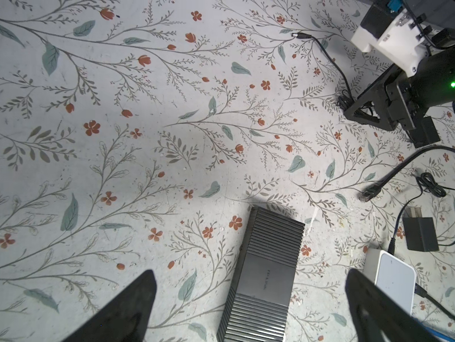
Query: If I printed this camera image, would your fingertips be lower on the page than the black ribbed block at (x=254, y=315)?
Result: no
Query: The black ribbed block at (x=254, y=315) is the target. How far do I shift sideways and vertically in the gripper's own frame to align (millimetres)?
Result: right 6, down 133
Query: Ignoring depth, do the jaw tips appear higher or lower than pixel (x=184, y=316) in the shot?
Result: higher
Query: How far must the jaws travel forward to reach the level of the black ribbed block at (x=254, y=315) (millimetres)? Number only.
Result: 58
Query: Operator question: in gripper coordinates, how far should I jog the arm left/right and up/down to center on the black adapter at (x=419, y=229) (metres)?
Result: right 0.267, down 0.122
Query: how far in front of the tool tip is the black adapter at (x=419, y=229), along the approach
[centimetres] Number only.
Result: 16.4
